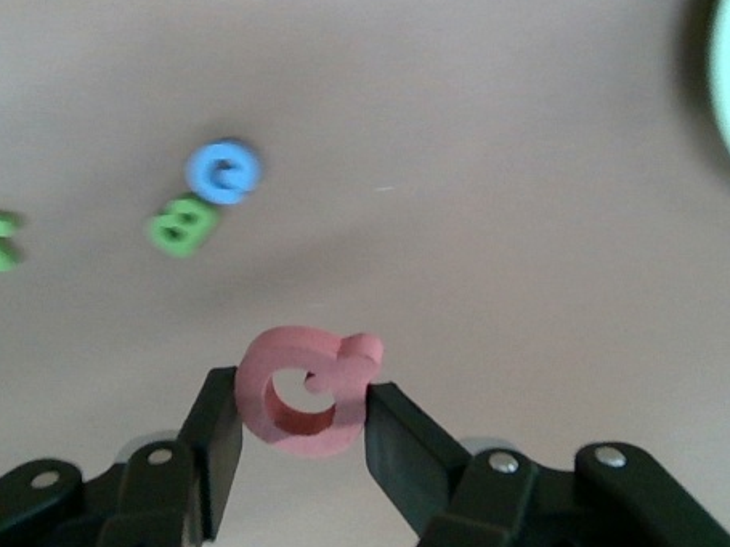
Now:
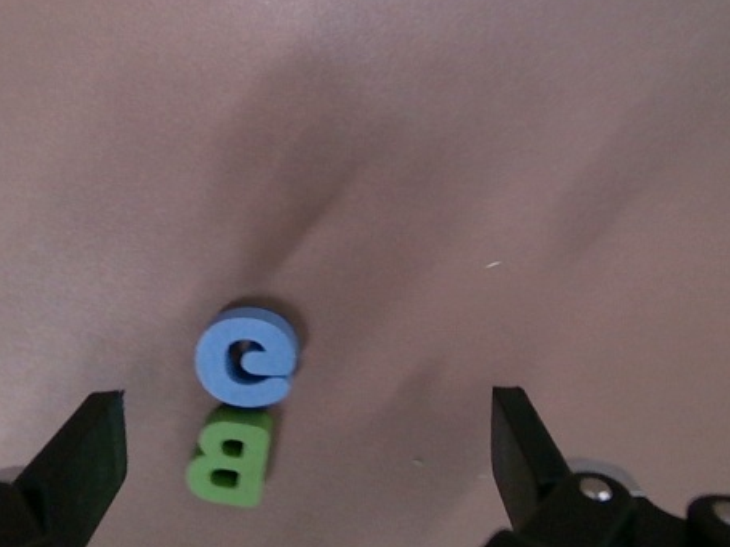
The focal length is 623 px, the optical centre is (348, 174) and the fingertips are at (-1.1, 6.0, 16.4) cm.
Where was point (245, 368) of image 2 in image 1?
[217, 178]
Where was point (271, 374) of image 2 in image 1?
[232, 188]
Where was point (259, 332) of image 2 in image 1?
[236, 161]
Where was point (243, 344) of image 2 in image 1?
[222, 163]
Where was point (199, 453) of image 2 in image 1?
[161, 214]
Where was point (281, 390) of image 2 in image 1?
[234, 199]
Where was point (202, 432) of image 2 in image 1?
[170, 202]
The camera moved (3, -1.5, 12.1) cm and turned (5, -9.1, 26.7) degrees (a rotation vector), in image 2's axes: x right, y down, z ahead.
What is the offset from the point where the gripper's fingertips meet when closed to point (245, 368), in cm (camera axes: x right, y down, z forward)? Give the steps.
In image 1: (217, 178)
Lens distortion: small
With the camera's turn undone = (217, 178) rotated by (-5, 9.1, -26.7) degrees = (342, 266)
Parallax in y = 266 - 368 = -102 px
Pixels from centre = 266 - 174 = 92 px
Depth = (focal length × move down - pixels from centre × move ahead) / parallax = (623 × (-1.5) - 92 × 12.1) / (-102) = (-934.5 - 1113.2) / (-102) = -2047.7 / (-102) = 20.1 cm
Right of the camera = (x - centre x) × depth / focal length = (245 - 348) × 20.1 / 623 = -3.3 cm
Down from the camera = (y - centre y) × depth / focal length = (368 - 174) × 20.1 / 623 = 6.3 cm
From the fingertips = (right, down, depth) - fingertips = (-3.3, 6.3, 20.1) - (-1.1, 6.0, 16.4) = (-2.2, 0.3, 3.7) cm
Would the fingertips close on that exact spot? no
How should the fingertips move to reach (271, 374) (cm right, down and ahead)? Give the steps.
In image 1: (232, 188)
Lens distortion: small
With the camera's turn undone = (232, 188) rotated by (-5, 9.1, -26.7) degrees = (359, 268)
Parallax in y = 268 - 374 = -106 px
Pixels from centre = 268 - 174 = 94 px
Depth = (focal length × move down - pixels from centre × move ahead) / parallax = (623 × (-1.5) - 94 × 12.1) / (-106) = (-934.5 - 1137.4) / (-106) = -2071.9 / (-106) = 19.5 cm
Right of the camera = (x - centre x) × depth / focal length = (271 - 348) × 19.5 / 623 = -2.4 cm
Down from the camera = (y - centre y) × depth / focal length = (374 - 174) × 19.5 / 623 = 6.3 cm
From the fingertips = (right, down, depth) - fingertips = (-2.4, 6.3, 19.5) - (-1.1, 6.0, 16.4) = (-1.3, 0.3, 3.1) cm
Would the fingertips close on that exact spot? no
